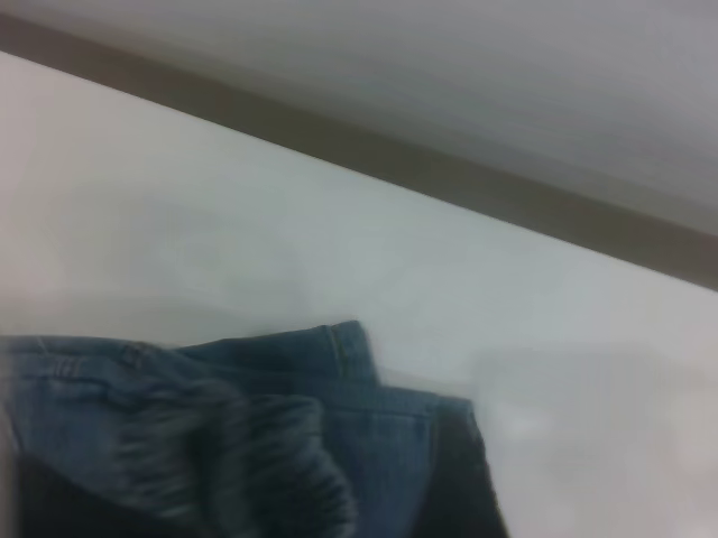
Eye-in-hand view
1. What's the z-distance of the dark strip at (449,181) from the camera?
45.2 centimeters
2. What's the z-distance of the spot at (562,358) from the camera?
37.5 centimeters
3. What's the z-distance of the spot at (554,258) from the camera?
39.0 centimeters
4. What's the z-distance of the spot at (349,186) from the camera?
41.2 centimeters
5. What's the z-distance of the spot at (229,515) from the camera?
35.8 centimeters
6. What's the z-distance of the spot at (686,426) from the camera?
36.1 centimeters
